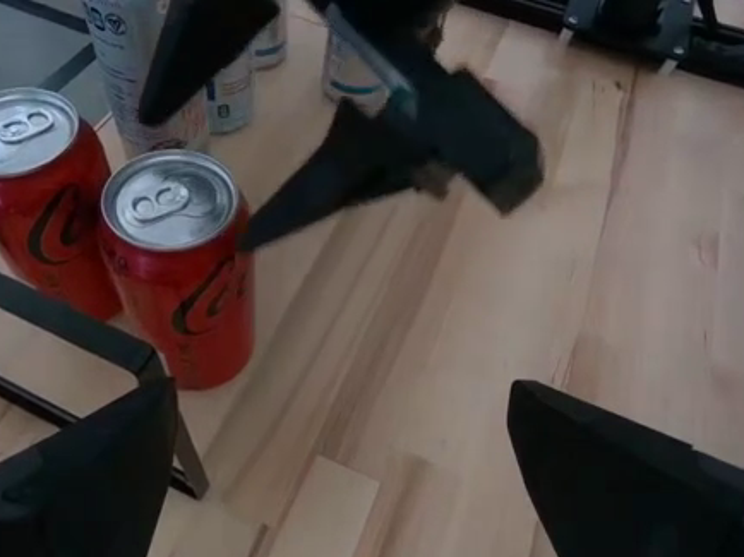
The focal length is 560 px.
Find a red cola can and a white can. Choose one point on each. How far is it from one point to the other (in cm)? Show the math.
Red cola can: at (175, 215), depth ~ 21.6 cm
White can: at (266, 52), depth ~ 44.9 cm
Gap across the image ~ 17.5 cm
Depth gap = 44.9 - 21.6 = 23.3 cm
Total distance = sqrt(gap across the image**2 + depth gap**2) = sqrt(17.5**2 + 23.3**2) = 29.1 cm
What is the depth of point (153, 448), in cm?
8.5
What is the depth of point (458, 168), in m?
0.150
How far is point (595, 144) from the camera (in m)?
0.509
